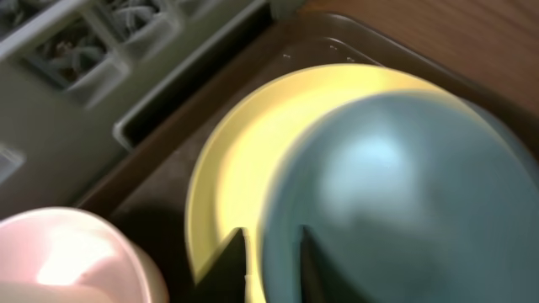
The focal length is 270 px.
If one arm comes in from the left edge of the photo and another from the right, which arm is nearer to the pale pinkish-white bowl at (72, 261), left or right? Format: JSON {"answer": "left"}
Is the pale pinkish-white bowl at (72, 261) most distant from the left or right edge of the photo? Format: JSON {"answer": "right"}
